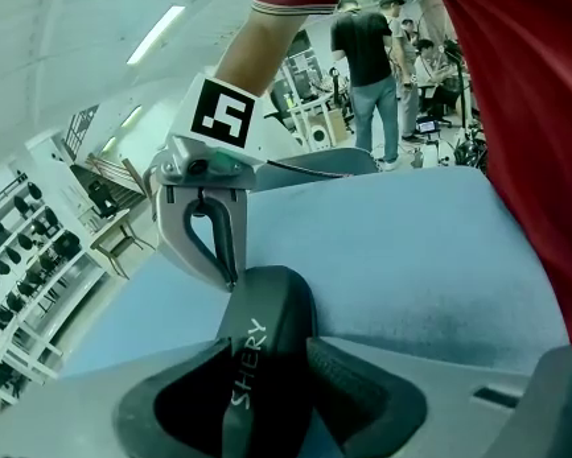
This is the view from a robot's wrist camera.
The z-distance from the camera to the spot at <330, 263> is 209 millimeters.
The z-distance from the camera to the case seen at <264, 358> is 97 millimeters.
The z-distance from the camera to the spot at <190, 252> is 157 millimeters.
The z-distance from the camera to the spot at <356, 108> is 1722 millimeters.
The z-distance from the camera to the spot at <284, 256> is 244 millimeters.
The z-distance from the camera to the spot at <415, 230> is 201 millimeters.
